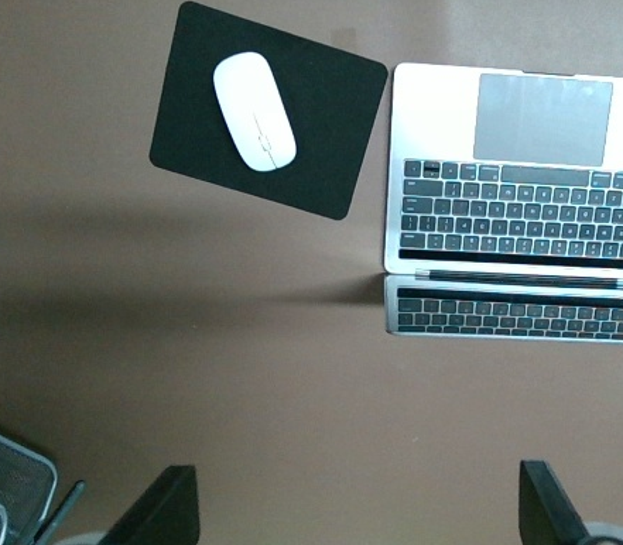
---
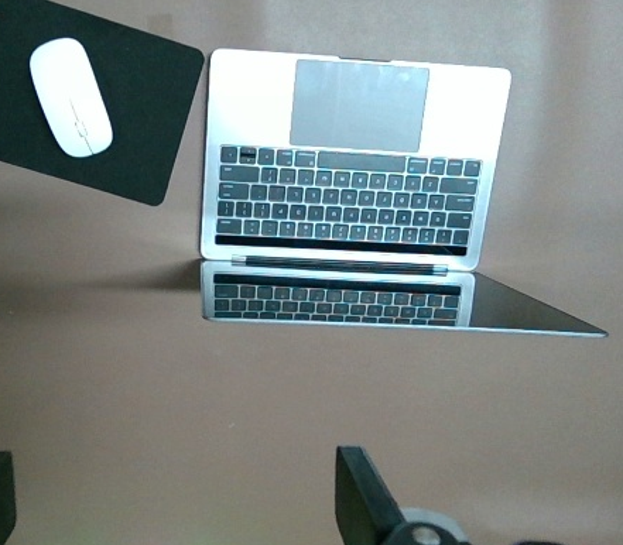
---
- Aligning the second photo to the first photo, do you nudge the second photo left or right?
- right
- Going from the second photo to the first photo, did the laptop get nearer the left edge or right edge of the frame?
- right edge
